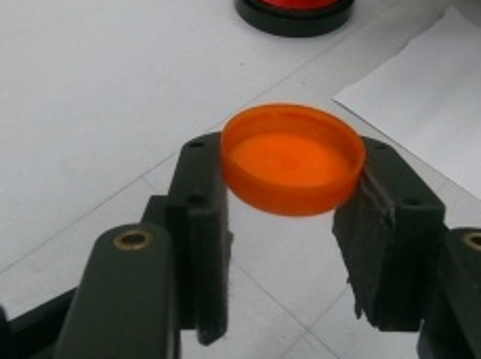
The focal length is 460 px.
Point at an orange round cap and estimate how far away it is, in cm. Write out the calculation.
Location: (293, 160)
Edges: (221, 159), (366, 159)
Span in pixels = 366 - 221 = 145 px
Actual span ≈ 3.2 cm
Depth = focal length × actual span / span in pixels = 460 × 3.2 / 145 = 10.2 cm
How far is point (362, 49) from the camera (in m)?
0.24
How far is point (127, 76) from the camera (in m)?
0.23
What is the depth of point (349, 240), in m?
0.11
